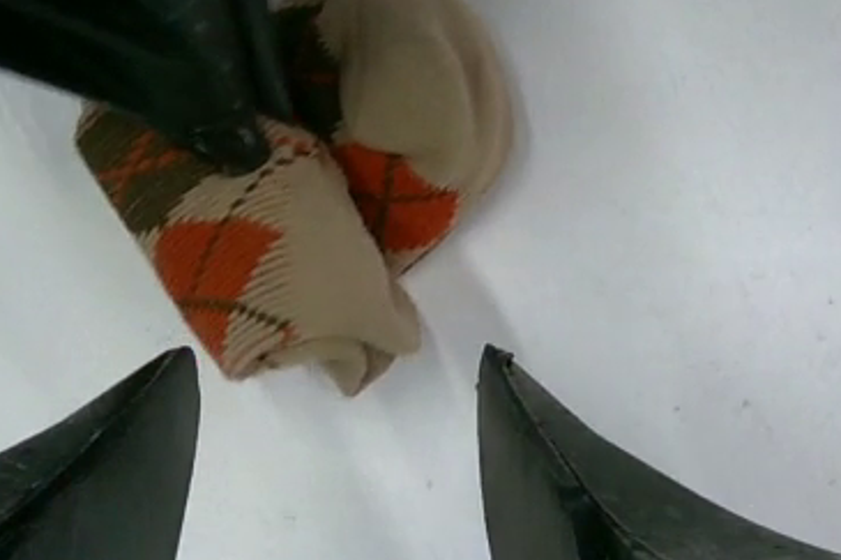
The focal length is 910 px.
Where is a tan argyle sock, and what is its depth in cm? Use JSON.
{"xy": [279, 261], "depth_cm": 19.5}
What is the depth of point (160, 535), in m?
0.125
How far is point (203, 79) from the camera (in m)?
0.181
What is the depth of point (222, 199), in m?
0.205
